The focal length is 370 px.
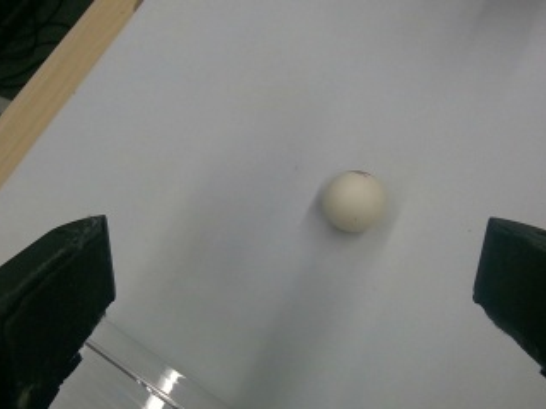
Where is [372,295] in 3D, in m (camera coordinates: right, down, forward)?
(0.065, 0.060, 0.244)

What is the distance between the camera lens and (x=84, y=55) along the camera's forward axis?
0.401m

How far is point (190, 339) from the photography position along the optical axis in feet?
0.828

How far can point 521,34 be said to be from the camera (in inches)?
11.81

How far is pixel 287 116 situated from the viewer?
309mm

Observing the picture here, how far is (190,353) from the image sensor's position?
0.817 ft

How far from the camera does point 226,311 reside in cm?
25.6

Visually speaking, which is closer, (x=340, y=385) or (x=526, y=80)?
(x=340, y=385)

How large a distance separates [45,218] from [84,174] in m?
0.050

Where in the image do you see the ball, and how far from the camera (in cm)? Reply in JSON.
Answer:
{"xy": [355, 201], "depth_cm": 23.1}

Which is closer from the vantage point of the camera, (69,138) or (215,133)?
(215,133)

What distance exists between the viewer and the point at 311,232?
26.7 cm

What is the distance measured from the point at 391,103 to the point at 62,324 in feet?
0.937

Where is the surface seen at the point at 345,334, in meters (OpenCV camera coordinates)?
(0.046, 0.083, 0.237)

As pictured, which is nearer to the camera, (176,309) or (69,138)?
(176,309)

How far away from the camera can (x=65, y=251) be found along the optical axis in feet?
0.223

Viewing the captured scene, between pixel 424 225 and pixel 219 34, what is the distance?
26.0 centimetres

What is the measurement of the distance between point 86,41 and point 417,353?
44.7cm
